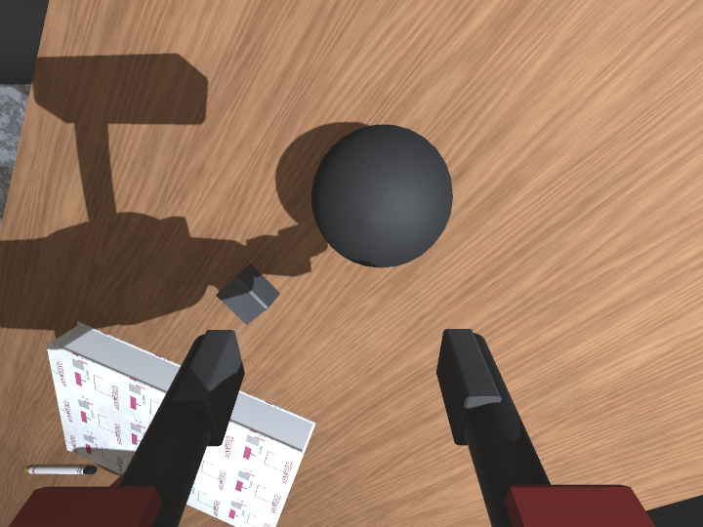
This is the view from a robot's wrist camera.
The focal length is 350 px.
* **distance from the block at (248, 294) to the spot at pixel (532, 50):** 202 mm
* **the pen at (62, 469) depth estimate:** 455 mm
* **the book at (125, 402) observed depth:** 309 mm
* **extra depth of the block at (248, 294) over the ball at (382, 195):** 95 mm
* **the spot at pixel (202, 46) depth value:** 192 mm
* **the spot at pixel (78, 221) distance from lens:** 269 mm
